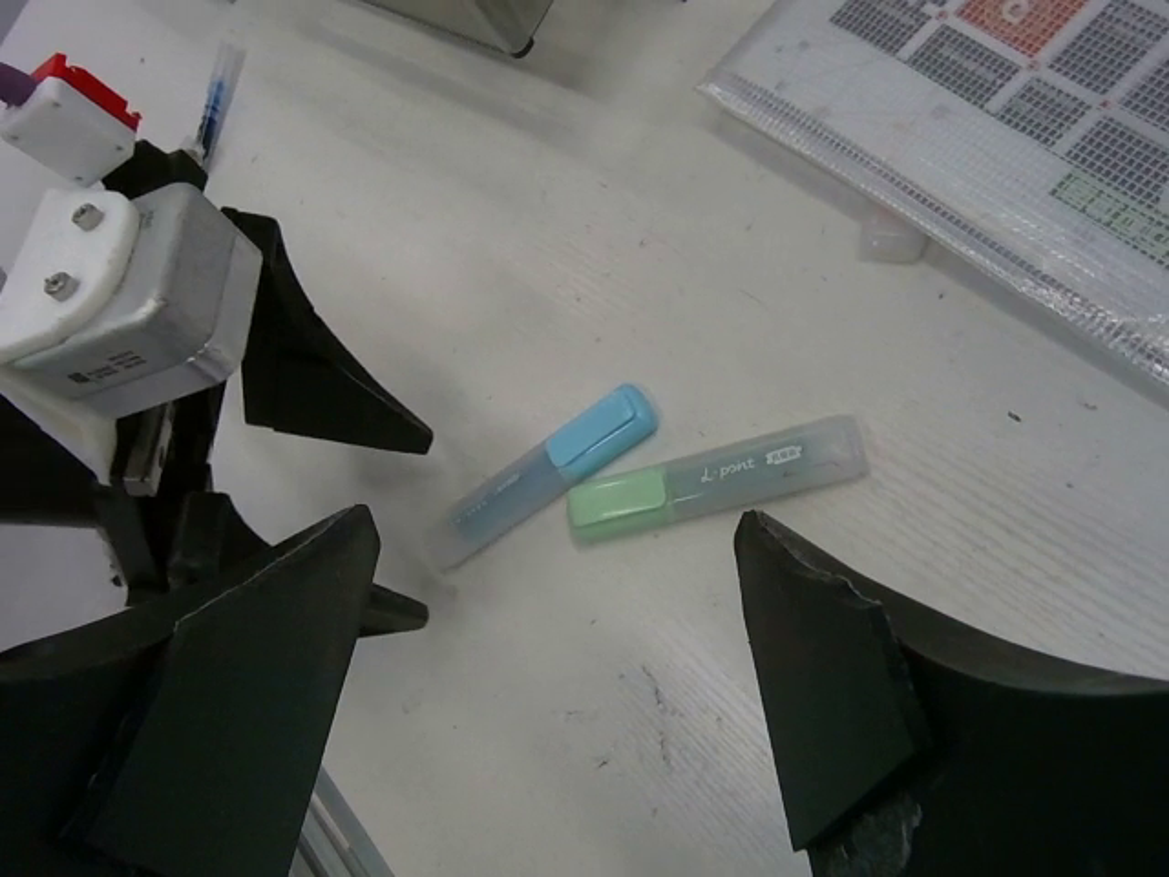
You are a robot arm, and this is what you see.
Q: How wide does the hand have to open to take the marker at pixel (817,455)?
A: ~0.022 meters
Q: distance from camera to the marker at pixel (817,455)?
A: ~0.258 meters
Q: The length of the marker at pixel (817,455) is what?
A: ~0.114 meters
